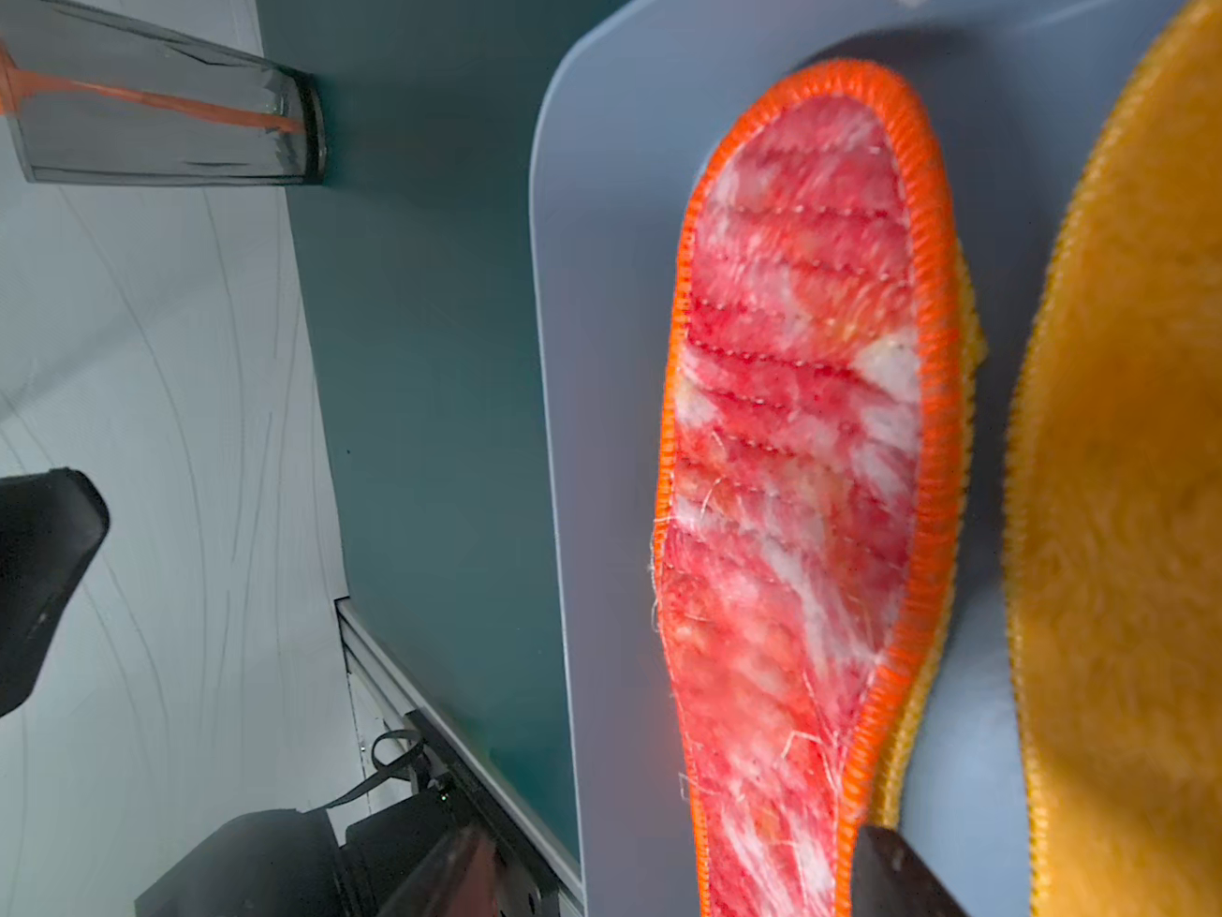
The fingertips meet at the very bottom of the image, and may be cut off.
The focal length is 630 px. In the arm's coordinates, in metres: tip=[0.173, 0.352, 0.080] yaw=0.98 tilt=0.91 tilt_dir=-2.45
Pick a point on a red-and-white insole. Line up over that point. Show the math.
Red-and-white insole: at (798, 505)
Going straight down, the gripper lands at: (834, 763)
Gap right in the picture ≈ -0.011 m
Gap up in the picture ≈ 0.045 m
Picture right, in the arm's axes = (cos(yaw), sin(yaw)) = (cos(0.98), sin(0.98)) = (0.557, 0.830)
Picture up, in the arm's axes = (-sin(yaw), cos(yaw)) = (-0.830, 0.557)
Move = gap right × picture right + gap up × picture up = -0.011 × (0.557, 0.830) + 0.045 × (-0.830, 0.557) = (-0.043, 0.016) m
New position = tip + move = (0.173, 0.352) + (-0.043, 0.016) = (0.130, 0.368) m
Length of the move = √((-0.043)² + 0.016²) = 0.046 m
Already lined up (within 0.02 m)? 0.046 ≥ 0.02, so no
